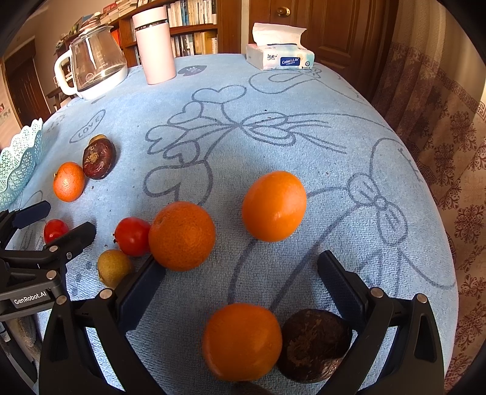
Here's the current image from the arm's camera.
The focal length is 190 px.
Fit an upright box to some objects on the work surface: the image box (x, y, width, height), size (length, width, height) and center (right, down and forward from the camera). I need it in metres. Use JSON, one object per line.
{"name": "orange fruit", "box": [149, 201, 67, 70], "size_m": [0.035, 0.032, 0.032], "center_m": [-0.031, 0.025, 0.098]}
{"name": "orange fruit", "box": [241, 171, 65, 71], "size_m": [0.036, 0.033, 0.032], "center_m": [0.018, 0.009, 0.109]}

